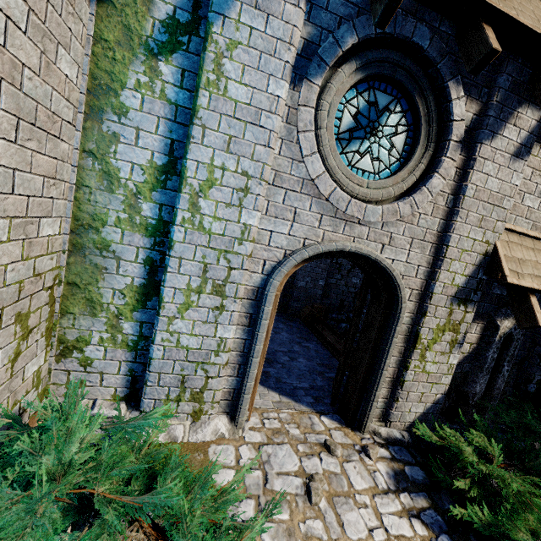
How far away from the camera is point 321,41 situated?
3.19 m

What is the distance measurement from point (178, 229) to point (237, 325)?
1454 millimetres

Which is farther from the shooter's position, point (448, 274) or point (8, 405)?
point (448, 274)

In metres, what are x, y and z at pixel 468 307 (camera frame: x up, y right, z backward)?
(-0.60, 3.21, -4.38)

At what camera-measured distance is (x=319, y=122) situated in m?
3.46

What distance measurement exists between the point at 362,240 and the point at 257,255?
59.7 inches

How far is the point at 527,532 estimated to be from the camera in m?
3.02

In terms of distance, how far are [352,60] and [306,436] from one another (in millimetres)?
5200

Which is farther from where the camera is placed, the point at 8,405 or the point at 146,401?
the point at 146,401

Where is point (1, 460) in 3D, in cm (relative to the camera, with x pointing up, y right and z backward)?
(-129, -183, -184)

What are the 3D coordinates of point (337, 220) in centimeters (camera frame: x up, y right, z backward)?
(68, 91, -368)

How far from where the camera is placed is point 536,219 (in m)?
4.62

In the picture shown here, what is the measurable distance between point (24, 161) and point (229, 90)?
2050 mm

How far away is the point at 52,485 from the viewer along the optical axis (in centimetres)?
173

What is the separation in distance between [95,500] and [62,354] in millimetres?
2104

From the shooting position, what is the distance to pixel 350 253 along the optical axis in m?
3.89

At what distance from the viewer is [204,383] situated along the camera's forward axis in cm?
358

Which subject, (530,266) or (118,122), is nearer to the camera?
(118,122)

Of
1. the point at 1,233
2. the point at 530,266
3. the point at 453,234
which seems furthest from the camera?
the point at 530,266

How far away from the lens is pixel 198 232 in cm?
319

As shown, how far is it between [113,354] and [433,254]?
4735 millimetres

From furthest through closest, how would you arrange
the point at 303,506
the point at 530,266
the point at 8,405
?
the point at 530,266 > the point at 303,506 > the point at 8,405

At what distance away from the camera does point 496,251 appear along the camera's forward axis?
165 inches
